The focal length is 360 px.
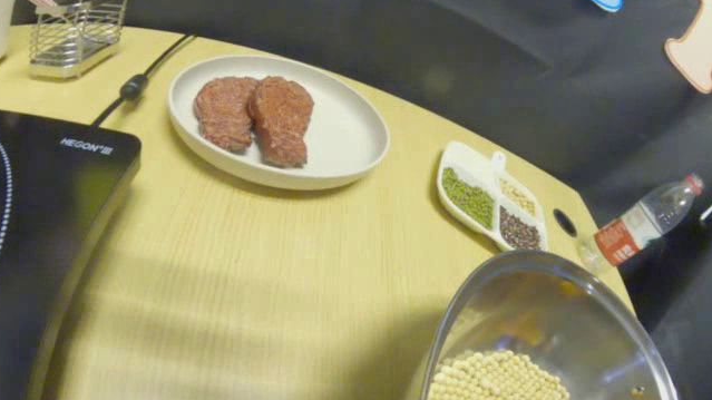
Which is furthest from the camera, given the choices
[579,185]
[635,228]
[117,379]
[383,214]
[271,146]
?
[579,185]

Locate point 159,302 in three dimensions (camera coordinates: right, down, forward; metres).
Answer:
(-0.110, 0.060, 0.168)

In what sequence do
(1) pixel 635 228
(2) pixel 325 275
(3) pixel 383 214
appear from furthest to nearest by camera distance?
(1) pixel 635 228
(3) pixel 383 214
(2) pixel 325 275

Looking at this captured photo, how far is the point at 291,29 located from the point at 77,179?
0.427 meters

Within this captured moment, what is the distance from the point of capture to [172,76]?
0.333 m

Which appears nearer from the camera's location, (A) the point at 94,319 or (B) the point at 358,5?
(A) the point at 94,319

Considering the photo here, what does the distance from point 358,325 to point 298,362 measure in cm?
5.1

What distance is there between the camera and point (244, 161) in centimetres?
23.7

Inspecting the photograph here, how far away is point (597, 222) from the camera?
0.742 m

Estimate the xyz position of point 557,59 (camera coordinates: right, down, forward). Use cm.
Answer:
(33.6, -28.9, 49.6)

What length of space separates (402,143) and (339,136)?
0.328ft

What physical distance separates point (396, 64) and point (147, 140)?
39.6 centimetres

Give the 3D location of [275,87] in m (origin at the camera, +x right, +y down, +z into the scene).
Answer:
(-0.076, -0.127, 0.327)

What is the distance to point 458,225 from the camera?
0.353 metres

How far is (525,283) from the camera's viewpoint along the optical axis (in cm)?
21.4

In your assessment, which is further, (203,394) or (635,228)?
(635,228)

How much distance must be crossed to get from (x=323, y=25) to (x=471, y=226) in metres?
0.383

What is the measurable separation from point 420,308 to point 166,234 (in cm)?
18.9

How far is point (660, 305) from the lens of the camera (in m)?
0.600

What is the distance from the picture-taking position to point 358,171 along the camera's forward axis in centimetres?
29.0

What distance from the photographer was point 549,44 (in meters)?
0.478

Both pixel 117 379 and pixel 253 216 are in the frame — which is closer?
pixel 117 379

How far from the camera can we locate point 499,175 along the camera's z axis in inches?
18.13
